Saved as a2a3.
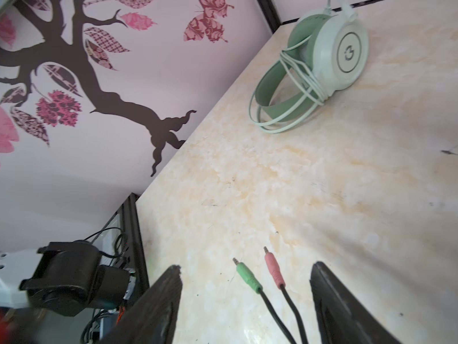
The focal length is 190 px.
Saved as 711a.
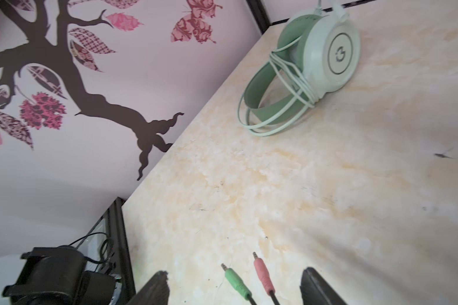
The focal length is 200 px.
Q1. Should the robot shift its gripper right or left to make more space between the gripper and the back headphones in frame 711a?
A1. Left.

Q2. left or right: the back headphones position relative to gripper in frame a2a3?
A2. Right.

